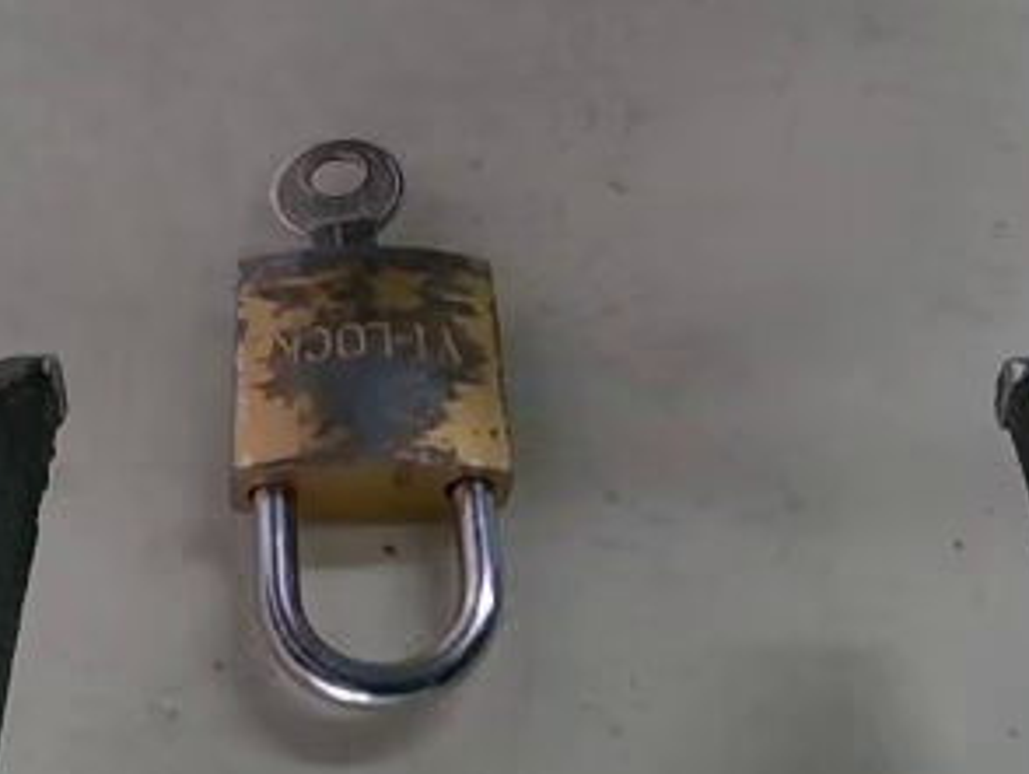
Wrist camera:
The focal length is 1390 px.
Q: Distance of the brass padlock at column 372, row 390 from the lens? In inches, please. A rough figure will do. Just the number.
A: 5
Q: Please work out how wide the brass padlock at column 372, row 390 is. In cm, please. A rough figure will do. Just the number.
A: 2
